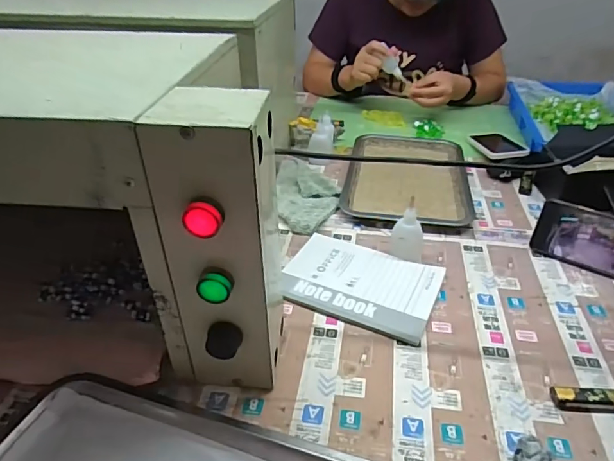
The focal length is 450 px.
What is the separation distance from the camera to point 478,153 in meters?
0.858

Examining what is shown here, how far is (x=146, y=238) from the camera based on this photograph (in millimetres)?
364

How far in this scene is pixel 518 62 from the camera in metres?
1.994

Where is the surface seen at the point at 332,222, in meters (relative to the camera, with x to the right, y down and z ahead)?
(0.040, -0.012, 0.696)

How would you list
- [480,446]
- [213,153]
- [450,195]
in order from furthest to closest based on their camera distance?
[450,195] > [480,446] > [213,153]

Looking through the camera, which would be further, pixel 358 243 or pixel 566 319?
pixel 358 243

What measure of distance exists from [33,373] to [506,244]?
612 millimetres

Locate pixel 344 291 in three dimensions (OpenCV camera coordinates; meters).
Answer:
(0.047, 0.076, 0.561)

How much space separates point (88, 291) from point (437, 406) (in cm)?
40.8

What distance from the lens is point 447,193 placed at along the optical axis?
2.465ft

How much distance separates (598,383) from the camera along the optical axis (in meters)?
0.457

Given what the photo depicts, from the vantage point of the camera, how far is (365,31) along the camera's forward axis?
1060 mm

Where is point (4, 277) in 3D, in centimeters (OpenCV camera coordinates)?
(-36.9, 5.7, 55.9)

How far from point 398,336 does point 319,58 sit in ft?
2.758

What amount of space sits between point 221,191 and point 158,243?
7.7 centimetres

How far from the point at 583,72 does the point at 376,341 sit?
6.146 feet

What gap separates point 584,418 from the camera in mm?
424

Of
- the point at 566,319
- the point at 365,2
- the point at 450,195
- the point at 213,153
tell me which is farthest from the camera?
the point at 365,2

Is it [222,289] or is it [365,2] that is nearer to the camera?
[222,289]

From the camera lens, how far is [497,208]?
0.726 metres

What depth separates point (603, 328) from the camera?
51.7cm

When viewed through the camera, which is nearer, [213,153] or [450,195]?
[213,153]

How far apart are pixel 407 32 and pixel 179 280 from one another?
0.878 m
